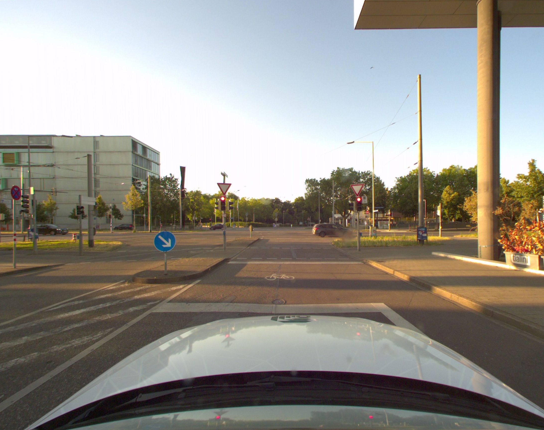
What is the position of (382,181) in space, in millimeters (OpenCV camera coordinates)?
(27604, -8173, 58580)

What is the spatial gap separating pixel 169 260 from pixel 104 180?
248ft

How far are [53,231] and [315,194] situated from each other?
52.0 m

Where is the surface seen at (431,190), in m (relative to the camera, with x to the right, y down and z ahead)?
(40.94, -6.20, 59.72)

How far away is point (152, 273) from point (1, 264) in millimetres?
9162

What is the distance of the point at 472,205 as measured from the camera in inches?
378

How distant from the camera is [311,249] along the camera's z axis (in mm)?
14994

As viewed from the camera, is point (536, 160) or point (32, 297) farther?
point (536, 160)

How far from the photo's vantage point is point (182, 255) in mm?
12658

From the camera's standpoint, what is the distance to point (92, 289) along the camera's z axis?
6.31 metres

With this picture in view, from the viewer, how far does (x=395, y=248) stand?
14361 millimetres

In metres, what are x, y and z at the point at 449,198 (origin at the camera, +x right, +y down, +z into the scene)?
(34.71, -3.11, 45.13)

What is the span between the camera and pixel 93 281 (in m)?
7.35

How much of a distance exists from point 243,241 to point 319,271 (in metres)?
12.0

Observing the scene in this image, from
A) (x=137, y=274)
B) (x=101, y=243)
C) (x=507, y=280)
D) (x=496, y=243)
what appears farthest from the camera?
(x=101, y=243)

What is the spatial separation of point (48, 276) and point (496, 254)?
16.0m

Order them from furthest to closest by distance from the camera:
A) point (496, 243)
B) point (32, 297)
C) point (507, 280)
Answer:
point (496, 243), point (32, 297), point (507, 280)

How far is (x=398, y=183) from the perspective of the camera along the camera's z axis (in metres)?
69.3

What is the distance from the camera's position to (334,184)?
206 feet

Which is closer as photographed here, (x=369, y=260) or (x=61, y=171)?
(x=369, y=260)

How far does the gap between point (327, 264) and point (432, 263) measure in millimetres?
3725

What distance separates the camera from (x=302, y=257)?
455 inches

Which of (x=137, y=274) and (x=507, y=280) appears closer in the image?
(x=507, y=280)
